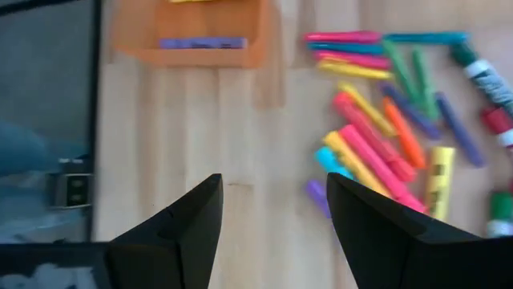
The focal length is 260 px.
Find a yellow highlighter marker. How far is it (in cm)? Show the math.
Pixel: (381, 123)
Edge pixels: (339, 81), (394, 135)
Apparent span = sqrt((394 - 339)**2 + (135 - 81)**2) = 77 px
Physical span ~ 8.7 cm
Distance from the camera = focal length * physical span / apparent span = 260 * 8.7 / 77 = 29.4 cm
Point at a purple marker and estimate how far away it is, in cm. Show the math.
Pixel: (419, 120)
Edge pixels: (379, 82), (439, 138)
Apparent span = sqrt((439 - 379)**2 + (138 - 82)**2) = 82 px
Physical span ~ 8.7 cm
Distance from the camera = focal length * physical span / apparent span = 260 * 8.7 / 82 = 27.6 cm
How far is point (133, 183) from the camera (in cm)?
35.4
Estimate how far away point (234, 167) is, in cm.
32.7
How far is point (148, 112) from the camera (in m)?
0.362
